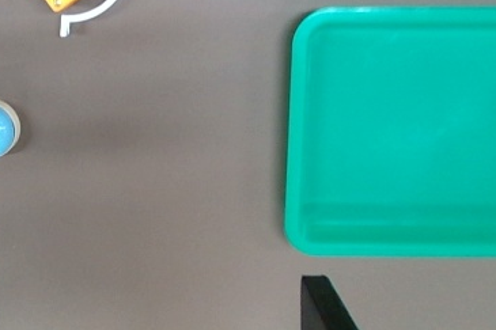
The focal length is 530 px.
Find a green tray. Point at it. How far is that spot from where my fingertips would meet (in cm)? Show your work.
Where the fingertips would meet: pixel (146, 287), depth ~ 16.4 cm
Green tray: pixel (451, 131), depth ~ 55.0 cm
Forward = object depth - fingertip depth = 55.0 - 16.4 = 38.6 cm
Right of the fingertips ~ 29.5 cm
Down from the fingertips ~ -2.3 cm
Total distance = sqrt(forward**2 + right**2 + down**2) = sqrt(38.6**2 + 29.5**2 + (-2.3)**2) = 48.6 cm
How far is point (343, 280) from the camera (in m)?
0.598
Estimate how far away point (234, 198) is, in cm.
57.9
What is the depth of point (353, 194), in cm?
57.1
